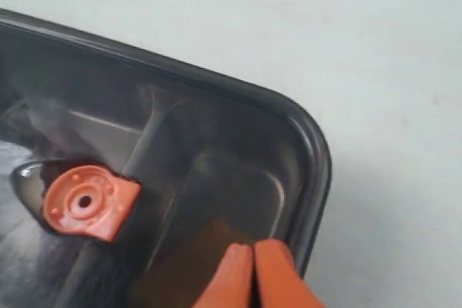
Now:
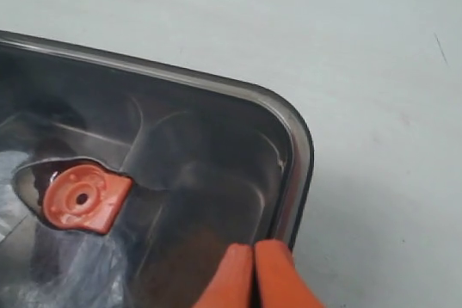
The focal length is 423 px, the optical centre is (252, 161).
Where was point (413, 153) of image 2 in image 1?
[443, 136]
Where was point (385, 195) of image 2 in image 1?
[413, 181]
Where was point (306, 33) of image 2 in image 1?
[327, 9]
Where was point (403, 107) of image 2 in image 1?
[432, 87]
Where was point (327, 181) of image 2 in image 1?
[351, 166]
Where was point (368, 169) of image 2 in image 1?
[395, 154]
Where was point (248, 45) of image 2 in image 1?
[265, 23]
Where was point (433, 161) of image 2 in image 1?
out of view
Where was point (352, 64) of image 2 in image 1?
[376, 42]
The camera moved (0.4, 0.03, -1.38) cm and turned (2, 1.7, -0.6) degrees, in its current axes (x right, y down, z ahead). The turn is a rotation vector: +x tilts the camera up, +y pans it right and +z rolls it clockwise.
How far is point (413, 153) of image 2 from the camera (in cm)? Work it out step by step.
Same point in image 1: (443, 136)
Lens distortion: small
With the camera's turn undone = (443, 136) rotated by (-2, -1.7, 0.6) degrees = (428, 153)
Disparity in x = 428 - 413 = 15 px
Pixels from centre = 428 - 252 = 176 px
Depth = (focal length * move right - pixels from centre * move ahead) / disparity = (423 * 0.4 - 176 * (-1.38)) / 15 = (169.2 - (-242.88)) / 15 = 412.08 / 15 = 27.5 cm
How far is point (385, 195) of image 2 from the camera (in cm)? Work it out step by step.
Same point in image 1: (413, 181)
Lens distortion: small
With the camera's turn undone = (413, 181) rotated by (-2, -1.7, 0.6) degrees = (399, 197)
Disparity in x = 399 - 385 = 14 px
Pixels from centre = 399 - 252 = 147 px
Depth = (focal length * move right - pixels from centre * move ahead) / disparity = (423 * 0.4 - 147 * (-1.38)) / 14 = (169.2 - (-202.86)) / 14 = 372.06 / 14 = 26.6 cm
